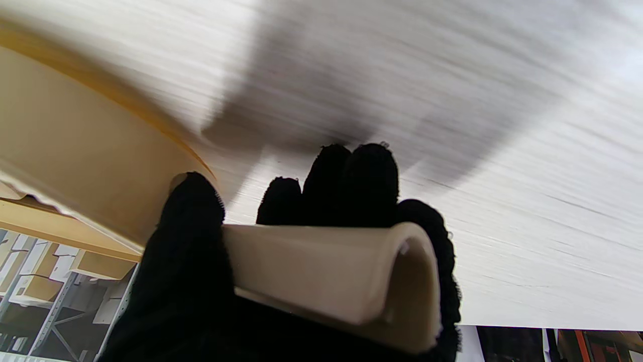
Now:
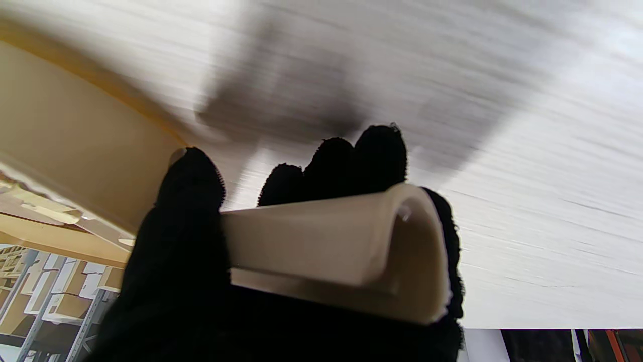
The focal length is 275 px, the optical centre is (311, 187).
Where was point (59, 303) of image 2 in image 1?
[27, 285]
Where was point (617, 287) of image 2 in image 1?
[591, 289]
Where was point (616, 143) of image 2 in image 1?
[607, 133]
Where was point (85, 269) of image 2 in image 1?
[57, 251]
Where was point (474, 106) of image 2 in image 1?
[455, 81]
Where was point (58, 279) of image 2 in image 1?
[27, 260]
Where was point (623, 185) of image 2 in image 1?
[608, 182]
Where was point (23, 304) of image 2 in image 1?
out of view
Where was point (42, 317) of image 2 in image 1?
[9, 298]
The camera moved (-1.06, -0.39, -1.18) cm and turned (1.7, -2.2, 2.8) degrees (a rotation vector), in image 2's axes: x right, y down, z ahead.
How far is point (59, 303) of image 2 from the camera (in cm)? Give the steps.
Match in image 1: (27, 285)
Lens distortion: small
With the camera's turn undone = (27, 285) rotated by (-1.7, 2.2, -2.8) degrees = (50, 304)
Shift in x = 50 − 59 = -9 px, too small to triangulate
Estimated depth ≈ 63.8 cm
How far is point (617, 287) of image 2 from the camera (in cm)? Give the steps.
Match in image 1: (591, 289)
Lens distortion: too large to triangulate
Estimated depth ≈ 21.2 cm
